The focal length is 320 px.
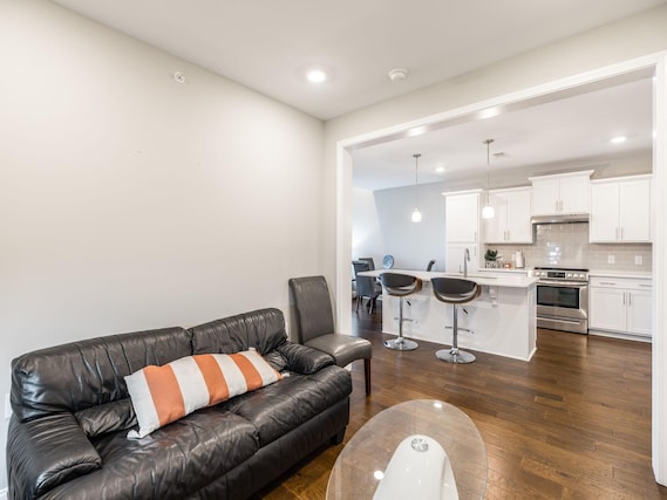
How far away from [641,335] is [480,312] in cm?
259

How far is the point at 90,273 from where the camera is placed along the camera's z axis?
2.01 m

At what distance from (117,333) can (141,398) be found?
0.62 meters

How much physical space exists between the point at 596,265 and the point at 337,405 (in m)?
5.40

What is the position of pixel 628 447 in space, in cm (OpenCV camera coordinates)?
(209, 140, 222)

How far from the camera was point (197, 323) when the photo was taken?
8.23 ft

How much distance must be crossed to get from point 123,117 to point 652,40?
3313mm

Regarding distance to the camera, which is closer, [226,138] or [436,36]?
[436,36]

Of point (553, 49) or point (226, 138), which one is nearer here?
point (553, 49)

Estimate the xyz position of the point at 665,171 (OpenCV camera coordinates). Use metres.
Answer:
(1.92, -0.45, 1.82)

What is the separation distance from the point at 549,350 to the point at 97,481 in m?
4.86

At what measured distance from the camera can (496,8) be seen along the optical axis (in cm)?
187

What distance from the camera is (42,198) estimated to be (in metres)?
1.85

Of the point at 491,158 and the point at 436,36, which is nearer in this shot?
the point at 436,36

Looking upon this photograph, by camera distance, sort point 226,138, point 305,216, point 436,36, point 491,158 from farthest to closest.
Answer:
point 491,158 → point 305,216 → point 226,138 → point 436,36

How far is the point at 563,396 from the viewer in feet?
9.76

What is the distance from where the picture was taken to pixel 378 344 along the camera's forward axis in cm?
449

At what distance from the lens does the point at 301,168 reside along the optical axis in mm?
3365

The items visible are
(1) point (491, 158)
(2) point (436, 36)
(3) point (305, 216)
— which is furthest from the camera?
(1) point (491, 158)

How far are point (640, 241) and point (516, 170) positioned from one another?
219 centimetres

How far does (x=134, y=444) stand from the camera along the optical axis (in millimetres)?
1522

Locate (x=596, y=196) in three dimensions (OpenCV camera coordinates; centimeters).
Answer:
(420, -86, 503)

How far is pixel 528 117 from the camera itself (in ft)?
11.5
